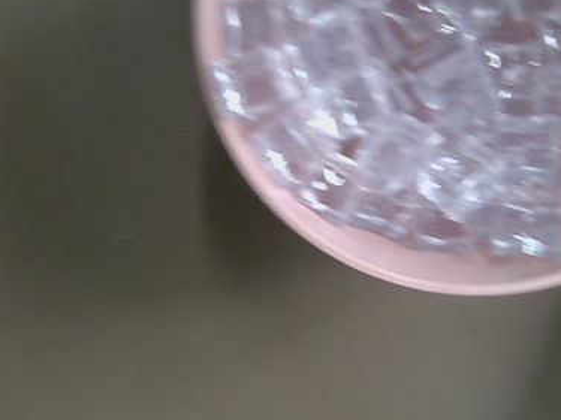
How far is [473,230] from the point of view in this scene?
264 millimetres

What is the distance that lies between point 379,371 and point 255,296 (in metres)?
0.073

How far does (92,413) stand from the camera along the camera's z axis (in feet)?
1.166

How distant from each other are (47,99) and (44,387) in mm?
146

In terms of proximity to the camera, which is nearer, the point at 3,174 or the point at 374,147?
the point at 374,147

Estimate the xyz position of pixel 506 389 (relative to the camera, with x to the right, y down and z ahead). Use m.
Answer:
(0.114, 0.090, 0.340)

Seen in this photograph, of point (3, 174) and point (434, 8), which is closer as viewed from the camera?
point (434, 8)

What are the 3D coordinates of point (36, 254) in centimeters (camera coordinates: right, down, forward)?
(-12.2, 2.3, 35.3)

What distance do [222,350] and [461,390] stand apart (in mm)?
123

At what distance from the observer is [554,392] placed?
0.338 meters

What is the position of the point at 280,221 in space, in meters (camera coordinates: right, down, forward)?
(0.000, 0.006, 0.345)

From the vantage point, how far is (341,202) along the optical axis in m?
0.263

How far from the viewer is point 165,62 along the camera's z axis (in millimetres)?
343

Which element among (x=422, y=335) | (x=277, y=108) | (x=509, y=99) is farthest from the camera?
(x=422, y=335)

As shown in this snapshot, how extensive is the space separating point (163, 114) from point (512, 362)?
0.212 metres

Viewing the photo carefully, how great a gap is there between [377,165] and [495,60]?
0.069 m

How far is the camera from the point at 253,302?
1.136 feet

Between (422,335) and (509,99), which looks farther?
(422,335)

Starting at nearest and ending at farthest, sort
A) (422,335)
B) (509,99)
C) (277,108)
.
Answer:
(277,108) < (509,99) < (422,335)

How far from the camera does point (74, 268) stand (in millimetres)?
352

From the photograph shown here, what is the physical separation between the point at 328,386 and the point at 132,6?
0.690 ft

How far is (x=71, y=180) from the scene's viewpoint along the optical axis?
1.147 feet

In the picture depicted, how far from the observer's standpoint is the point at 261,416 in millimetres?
349
